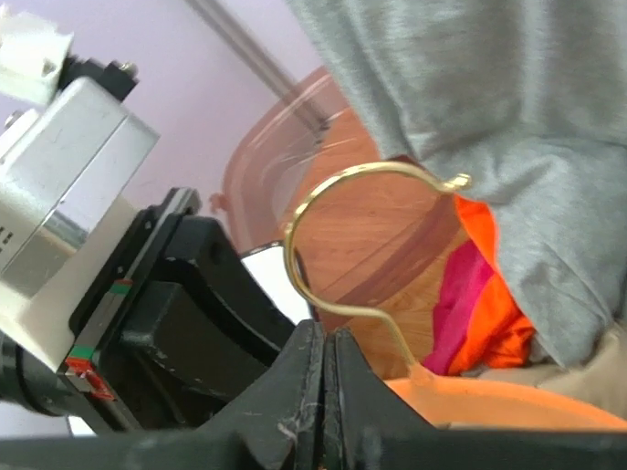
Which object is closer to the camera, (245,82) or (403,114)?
(403,114)

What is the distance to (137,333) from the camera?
6.44 inches

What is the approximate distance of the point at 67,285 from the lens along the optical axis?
167 mm

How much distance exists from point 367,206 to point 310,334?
2.288 feet

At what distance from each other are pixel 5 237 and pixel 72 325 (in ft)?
0.130

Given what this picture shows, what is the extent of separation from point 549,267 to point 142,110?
2.091 ft

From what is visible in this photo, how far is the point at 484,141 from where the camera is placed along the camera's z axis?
465 mm

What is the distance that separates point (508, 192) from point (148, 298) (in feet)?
1.168

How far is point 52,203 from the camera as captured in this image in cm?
13.3

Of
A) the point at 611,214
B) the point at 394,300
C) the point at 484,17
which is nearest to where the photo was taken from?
the point at 484,17

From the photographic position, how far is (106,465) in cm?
3.3

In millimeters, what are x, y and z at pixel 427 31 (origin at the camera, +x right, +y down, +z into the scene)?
(71, -126, 372)

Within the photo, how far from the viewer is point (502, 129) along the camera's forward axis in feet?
1.502

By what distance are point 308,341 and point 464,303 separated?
414mm

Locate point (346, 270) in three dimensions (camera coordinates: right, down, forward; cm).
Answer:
(4.4, 4.8, 78.0)

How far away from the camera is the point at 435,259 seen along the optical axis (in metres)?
0.631

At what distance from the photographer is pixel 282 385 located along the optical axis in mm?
100

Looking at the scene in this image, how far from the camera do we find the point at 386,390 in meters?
0.097

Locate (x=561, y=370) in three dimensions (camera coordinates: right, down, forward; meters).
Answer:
(0.186, 0.102, 0.429)

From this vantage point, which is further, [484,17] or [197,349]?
[484,17]

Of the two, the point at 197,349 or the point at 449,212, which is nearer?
the point at 197,349

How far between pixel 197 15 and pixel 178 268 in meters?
0.799

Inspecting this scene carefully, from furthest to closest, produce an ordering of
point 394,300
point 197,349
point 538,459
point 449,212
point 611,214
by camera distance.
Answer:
1. point 394,300
2. point 449,212
3. point 611,214
4. point 197,349
5. point 538,459
